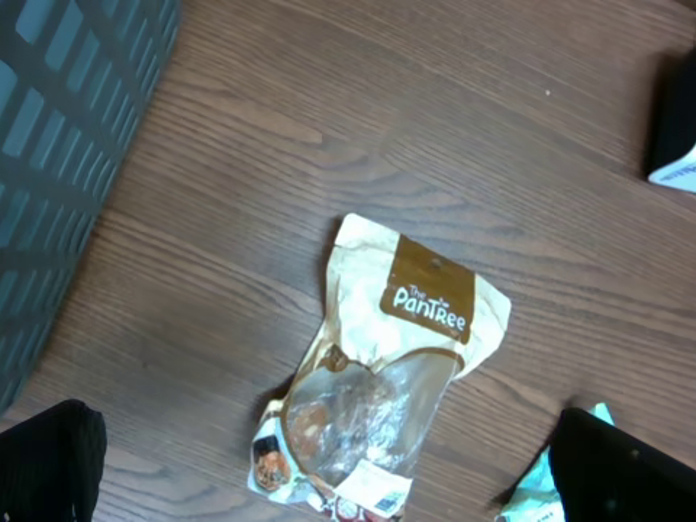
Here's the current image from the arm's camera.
Relative to my fingers, the snack bag seen at (416,313) is on my right.
Looking down the gripper's axis, the fingertips are behind the grey lattice basket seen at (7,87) by 0.10 m.
For the TCP to aim directly at the grey lattice basket, the required in-plane correction is 0.11 m left and 0.06 m up.
